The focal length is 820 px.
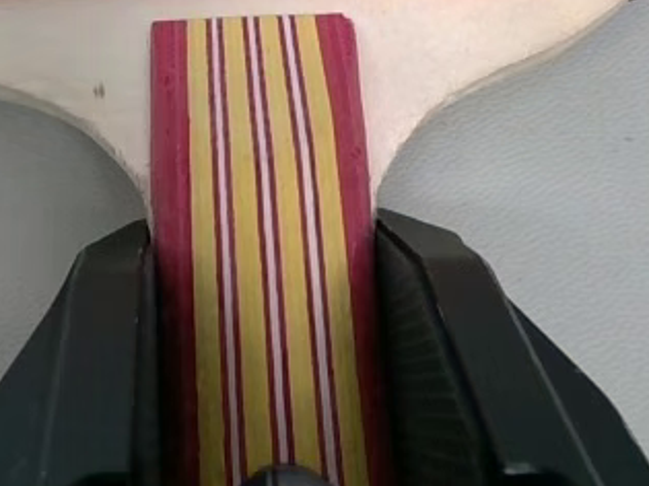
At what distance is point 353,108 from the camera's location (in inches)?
3.70

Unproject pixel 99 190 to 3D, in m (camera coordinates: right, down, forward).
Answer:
(-0.032, -0.007, 0.113)

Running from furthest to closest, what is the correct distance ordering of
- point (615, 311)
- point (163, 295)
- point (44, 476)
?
point (615, 311), point (163, 295), point (44, 476)

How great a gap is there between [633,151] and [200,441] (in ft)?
0.256

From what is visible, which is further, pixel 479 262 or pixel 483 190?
pixel 483 190

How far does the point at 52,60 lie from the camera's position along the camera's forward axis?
0.309 feet

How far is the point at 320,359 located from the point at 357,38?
0.137 feet

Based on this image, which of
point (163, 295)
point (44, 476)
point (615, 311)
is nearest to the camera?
point (44, 476)

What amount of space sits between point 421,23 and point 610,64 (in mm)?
38

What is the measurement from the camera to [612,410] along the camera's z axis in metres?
0.069

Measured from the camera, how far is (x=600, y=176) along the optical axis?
122 mm

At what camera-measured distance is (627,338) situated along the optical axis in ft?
0.376

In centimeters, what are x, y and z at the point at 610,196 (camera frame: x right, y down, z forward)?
(3.9, -0.7, 12.1)

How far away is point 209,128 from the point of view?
90 mm

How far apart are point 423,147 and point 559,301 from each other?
28 millimetres

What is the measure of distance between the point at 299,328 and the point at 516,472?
1.03 inches

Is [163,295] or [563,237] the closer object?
[163,295]

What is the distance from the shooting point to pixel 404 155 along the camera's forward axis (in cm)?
12.1

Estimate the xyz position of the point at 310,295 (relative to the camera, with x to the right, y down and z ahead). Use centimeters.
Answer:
(-0.2, 0.5, 8.4)

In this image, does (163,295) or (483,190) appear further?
(483,190)

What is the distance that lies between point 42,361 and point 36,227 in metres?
0.048

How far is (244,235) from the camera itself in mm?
85

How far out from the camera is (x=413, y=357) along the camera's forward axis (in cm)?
7.6
